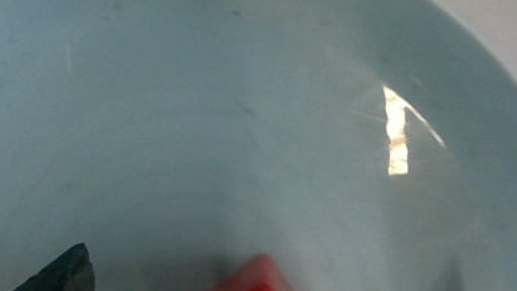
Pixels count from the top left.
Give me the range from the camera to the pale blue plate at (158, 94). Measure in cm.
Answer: 13.4 cm
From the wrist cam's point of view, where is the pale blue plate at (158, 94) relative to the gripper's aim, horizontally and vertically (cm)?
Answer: Left: 3.7 cm; up: 1.5 cm
